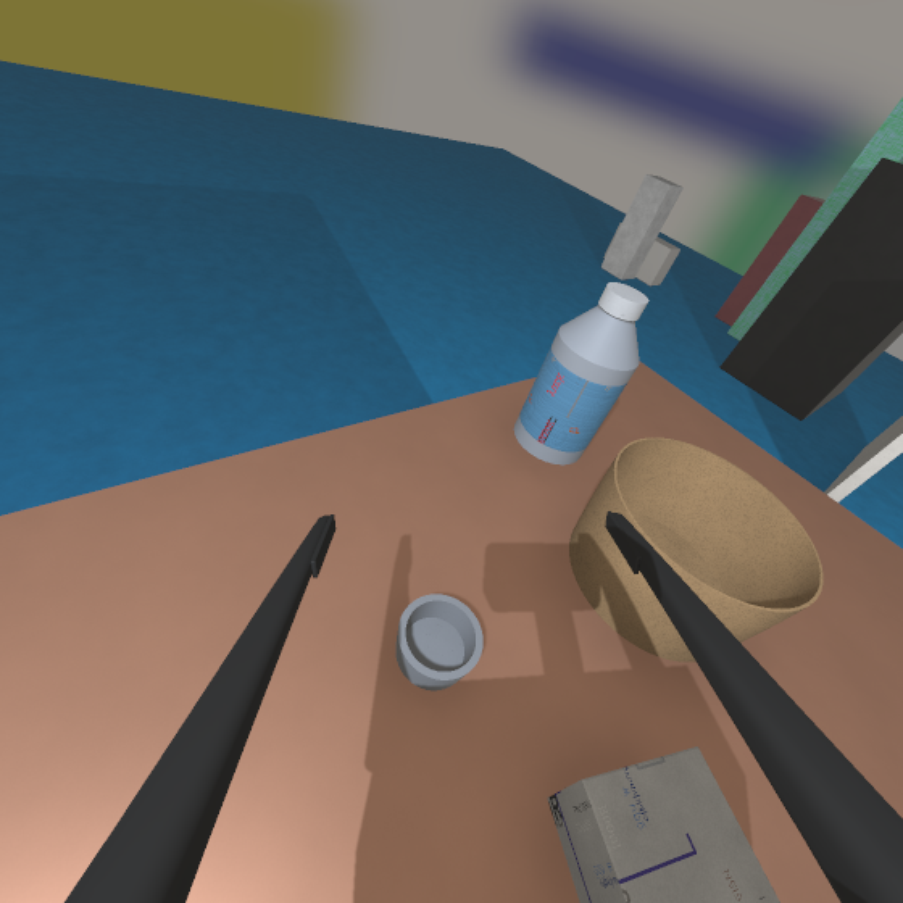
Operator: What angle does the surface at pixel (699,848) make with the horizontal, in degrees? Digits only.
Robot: 0
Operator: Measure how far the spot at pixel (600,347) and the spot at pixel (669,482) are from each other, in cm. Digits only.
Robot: 11.3
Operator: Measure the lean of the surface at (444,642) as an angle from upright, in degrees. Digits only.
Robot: 90
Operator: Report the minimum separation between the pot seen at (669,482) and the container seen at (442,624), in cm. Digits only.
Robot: 8.5
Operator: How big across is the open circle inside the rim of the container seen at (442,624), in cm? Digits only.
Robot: 3.6
